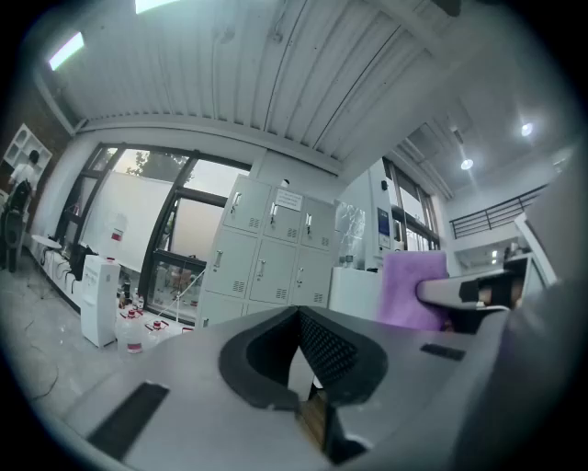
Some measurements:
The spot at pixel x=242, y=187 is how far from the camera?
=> 1.01m
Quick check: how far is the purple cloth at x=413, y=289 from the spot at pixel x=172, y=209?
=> 2.21m
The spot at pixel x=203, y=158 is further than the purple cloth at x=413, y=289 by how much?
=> 1.56m
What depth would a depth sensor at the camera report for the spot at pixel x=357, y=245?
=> 1.30m
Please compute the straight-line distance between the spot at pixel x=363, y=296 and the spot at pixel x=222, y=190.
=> 2.02m
